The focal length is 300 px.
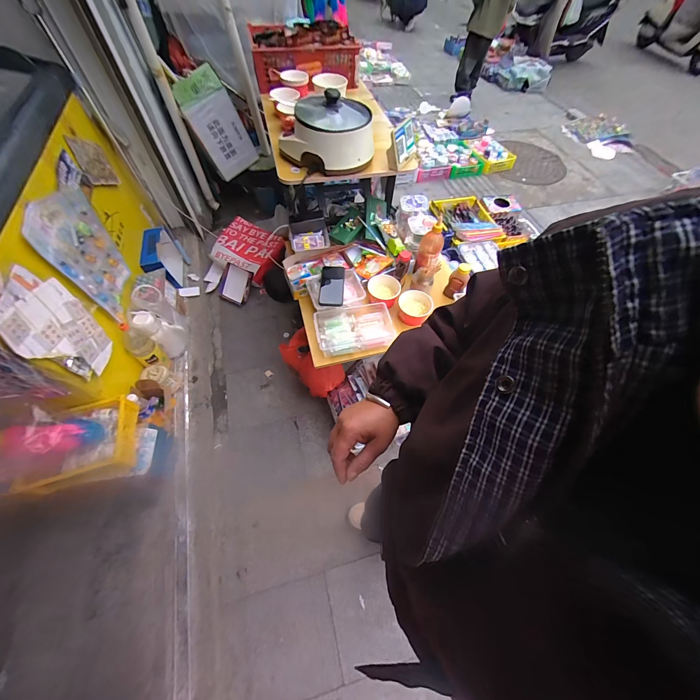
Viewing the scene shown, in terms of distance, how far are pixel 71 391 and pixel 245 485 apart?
66.5 cm

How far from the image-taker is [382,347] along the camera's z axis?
92.4 centimetres

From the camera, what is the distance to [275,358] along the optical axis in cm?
149.6

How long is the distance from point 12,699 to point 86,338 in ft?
3.32

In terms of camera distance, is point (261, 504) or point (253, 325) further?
point (253, 325)

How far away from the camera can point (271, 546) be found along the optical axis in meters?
1.09

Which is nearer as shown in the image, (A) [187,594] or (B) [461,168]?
(A) [187,594]

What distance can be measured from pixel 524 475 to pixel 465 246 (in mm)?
1810

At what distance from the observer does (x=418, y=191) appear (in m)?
2.25

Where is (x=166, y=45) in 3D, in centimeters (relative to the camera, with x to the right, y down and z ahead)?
(-85.6, -142.3, 138.9)

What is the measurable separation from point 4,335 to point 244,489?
859mm

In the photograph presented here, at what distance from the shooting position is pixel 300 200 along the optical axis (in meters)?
1.39

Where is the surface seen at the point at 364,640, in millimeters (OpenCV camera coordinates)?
(49, 945, 968)

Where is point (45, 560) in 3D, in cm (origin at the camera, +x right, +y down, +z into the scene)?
(-102.8, 71.0, 100.4)

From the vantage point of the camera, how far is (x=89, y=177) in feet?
3.73

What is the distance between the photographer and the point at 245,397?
1377 mm

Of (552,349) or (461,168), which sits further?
(461,168)

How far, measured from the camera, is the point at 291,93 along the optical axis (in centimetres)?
110.2

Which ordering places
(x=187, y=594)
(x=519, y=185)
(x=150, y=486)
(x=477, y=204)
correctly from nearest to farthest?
1. (x=187, y=594)
2. (x=150, y=486)
3. (x=477, y=204)
4. (x=519, y=185)

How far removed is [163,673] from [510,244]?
8.014 ft

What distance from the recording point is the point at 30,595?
3.122ft

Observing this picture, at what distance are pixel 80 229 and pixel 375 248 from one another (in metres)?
0.99

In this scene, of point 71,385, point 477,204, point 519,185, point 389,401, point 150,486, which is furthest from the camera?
point 519,185
